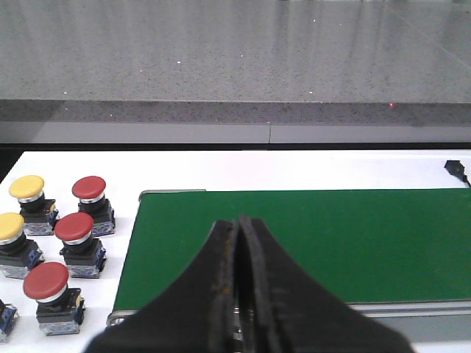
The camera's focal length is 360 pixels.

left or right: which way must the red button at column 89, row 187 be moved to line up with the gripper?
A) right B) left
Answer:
A
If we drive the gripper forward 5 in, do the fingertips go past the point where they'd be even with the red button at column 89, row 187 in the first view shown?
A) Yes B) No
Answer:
B
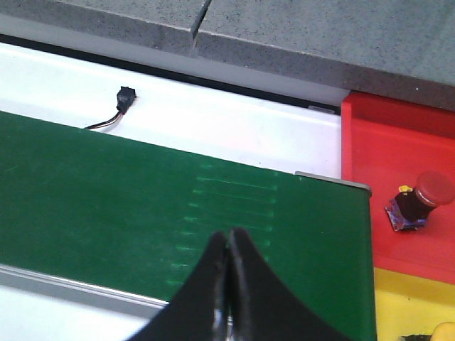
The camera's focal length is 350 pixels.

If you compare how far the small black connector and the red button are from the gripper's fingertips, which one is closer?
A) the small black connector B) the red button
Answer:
B
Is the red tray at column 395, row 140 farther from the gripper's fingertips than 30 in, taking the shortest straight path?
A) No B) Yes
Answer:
A
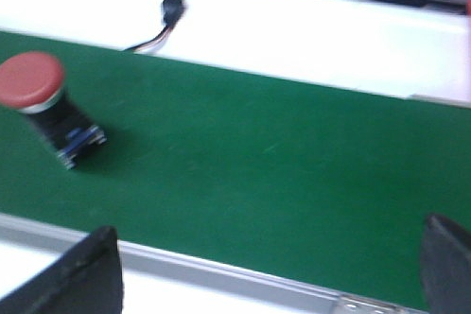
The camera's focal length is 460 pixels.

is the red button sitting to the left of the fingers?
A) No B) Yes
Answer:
B
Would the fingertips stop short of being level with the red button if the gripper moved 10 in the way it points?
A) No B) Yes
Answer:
A
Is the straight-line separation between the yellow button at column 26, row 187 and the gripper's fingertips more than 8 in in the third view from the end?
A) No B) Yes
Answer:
B
